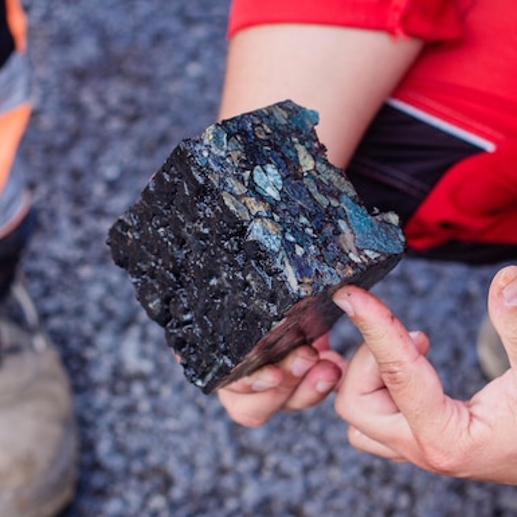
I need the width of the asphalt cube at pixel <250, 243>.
About 11.1 centimeters.

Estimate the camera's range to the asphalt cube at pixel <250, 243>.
That's 62.9 centimeters.

